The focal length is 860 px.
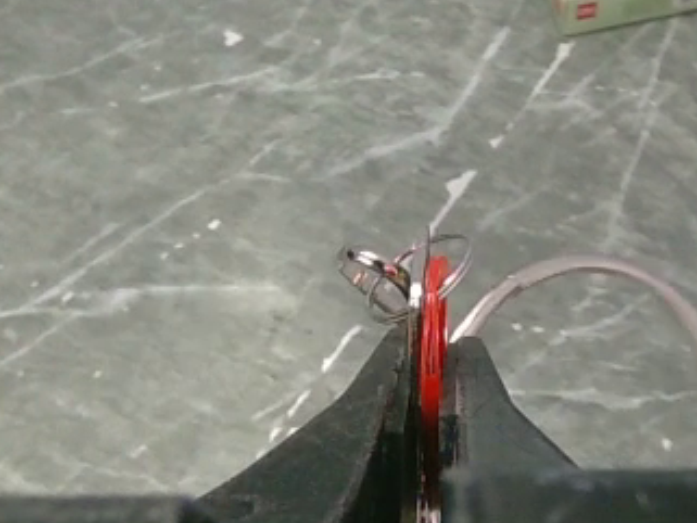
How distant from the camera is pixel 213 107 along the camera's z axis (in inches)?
20.46

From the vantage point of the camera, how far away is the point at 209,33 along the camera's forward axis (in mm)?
548

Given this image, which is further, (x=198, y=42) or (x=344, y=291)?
(x=198, y=42)

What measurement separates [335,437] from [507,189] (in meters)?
0.39

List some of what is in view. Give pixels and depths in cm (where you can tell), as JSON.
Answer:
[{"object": "keyring", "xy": [630, 268]}, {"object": "red-headed key", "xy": [433, 313], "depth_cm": 12.5}]

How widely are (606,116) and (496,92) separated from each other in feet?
0.22

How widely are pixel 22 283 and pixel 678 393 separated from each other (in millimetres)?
343

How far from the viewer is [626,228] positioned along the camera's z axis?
0.45 m

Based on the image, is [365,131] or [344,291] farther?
[365,131]

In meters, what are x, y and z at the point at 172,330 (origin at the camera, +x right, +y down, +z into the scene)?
(-0.088, 0.035, 0.453)

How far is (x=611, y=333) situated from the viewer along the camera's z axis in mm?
426

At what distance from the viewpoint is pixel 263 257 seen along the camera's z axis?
1.536 feet

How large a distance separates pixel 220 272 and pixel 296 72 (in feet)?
0.46

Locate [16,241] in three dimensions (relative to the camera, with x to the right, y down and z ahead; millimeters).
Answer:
(-177, -11, 488)

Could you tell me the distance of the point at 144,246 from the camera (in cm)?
47.8

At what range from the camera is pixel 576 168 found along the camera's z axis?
476 millimetres

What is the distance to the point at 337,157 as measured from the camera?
19.48 inches

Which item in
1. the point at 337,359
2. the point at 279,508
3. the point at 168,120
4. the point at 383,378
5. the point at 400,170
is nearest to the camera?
the point at 279,508
